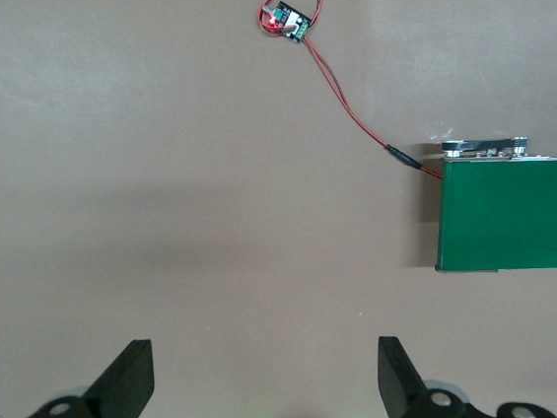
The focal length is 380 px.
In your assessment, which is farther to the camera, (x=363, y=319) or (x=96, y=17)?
(x=363, y=319)

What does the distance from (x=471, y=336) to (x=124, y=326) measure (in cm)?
57.0

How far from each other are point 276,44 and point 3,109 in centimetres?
40.6

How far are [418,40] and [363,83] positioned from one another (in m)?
0.092

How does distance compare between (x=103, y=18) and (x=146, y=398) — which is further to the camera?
(x=103, y=18)

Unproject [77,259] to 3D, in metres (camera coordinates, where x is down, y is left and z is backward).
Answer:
(0.080, 0.317, -0.613)

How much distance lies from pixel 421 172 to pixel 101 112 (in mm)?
473

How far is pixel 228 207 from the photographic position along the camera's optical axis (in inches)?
22.84

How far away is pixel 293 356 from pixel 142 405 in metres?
0.533

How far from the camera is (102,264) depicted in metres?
0.613

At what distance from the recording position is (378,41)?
0.511 meters

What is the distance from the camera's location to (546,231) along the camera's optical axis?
1.610 feet

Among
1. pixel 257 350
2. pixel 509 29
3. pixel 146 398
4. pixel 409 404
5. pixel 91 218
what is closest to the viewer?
pixel 409 404

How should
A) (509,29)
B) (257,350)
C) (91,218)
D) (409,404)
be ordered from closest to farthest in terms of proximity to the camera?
1. (409,404)
2. (509,29)
3. (91,218)
4. (257,350)

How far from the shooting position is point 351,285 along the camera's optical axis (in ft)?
1.974

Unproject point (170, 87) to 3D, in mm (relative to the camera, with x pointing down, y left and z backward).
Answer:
(-172, 153, -541)

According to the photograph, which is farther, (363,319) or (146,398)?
(363,319)

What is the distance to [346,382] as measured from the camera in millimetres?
645

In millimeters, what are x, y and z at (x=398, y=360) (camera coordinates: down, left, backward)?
(51, -41, -127)

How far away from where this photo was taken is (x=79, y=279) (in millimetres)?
621

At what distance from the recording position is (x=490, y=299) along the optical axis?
596 mm

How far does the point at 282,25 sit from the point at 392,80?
169 mm

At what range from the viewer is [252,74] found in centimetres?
53.1
